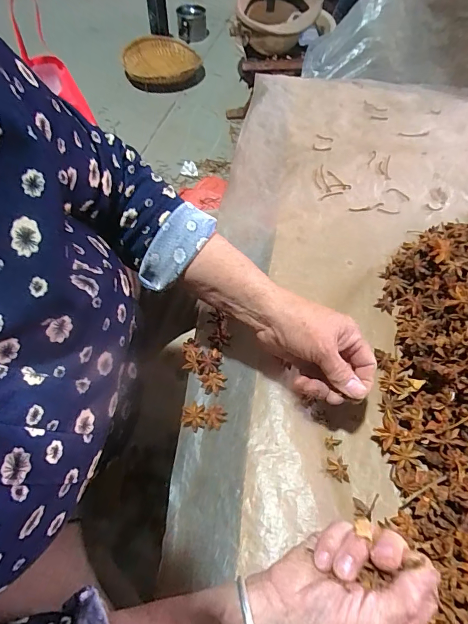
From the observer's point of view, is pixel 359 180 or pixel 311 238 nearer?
pixel 311 238

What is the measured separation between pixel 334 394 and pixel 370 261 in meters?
0.236

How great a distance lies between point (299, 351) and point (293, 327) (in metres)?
0.023

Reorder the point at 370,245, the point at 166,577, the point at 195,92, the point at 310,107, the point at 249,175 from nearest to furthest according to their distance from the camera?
the point at 166,577 → the point at 370,245 → the point at 249,175 → the point at 310,107 → the point at 195,92

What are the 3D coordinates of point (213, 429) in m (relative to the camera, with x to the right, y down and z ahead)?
(-0.022, 0.126, 0.412)

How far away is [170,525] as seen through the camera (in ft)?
1.236

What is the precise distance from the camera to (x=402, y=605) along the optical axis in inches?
9.46

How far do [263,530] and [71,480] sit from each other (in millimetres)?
176

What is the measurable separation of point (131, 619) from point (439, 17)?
56.37 inches

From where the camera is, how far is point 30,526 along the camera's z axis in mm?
238

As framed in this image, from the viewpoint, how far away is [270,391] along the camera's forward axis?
0.407 m

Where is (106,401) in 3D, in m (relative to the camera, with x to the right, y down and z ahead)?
(-0.094, 0.066, 0.285)

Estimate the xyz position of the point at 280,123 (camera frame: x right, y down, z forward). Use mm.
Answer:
(85, -340, 679)

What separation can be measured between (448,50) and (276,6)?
0.533m

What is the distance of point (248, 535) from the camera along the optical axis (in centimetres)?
34.1

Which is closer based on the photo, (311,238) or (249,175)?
(311,238)

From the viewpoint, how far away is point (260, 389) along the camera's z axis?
412 millimetres

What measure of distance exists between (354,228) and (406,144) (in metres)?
0.246

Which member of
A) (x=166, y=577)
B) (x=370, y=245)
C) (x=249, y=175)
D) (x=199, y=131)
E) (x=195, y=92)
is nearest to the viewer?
(x=166, y=577)

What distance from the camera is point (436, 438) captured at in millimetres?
371

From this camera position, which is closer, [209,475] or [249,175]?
[209,475]

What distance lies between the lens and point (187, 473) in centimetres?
39.9

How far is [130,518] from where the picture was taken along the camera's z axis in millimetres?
717
